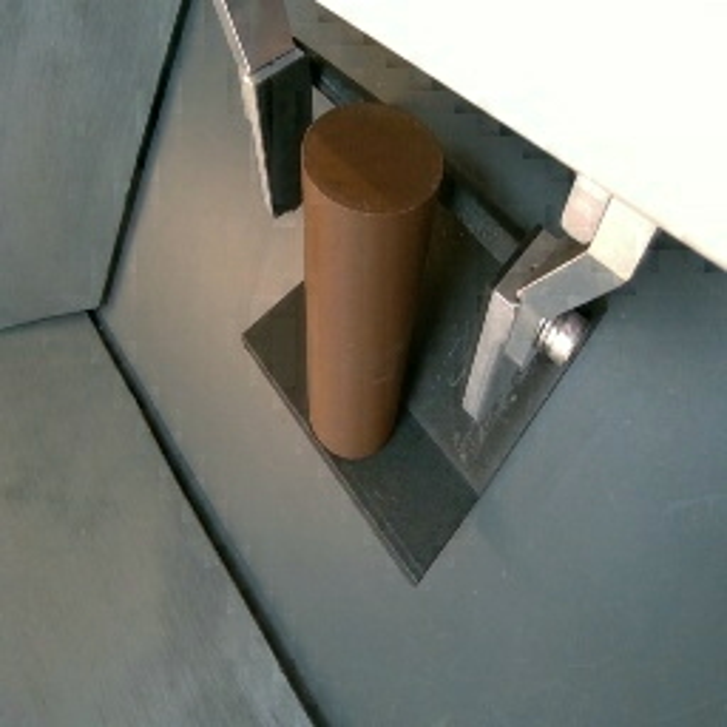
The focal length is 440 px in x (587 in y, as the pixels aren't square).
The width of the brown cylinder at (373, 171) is 3.6 cm.
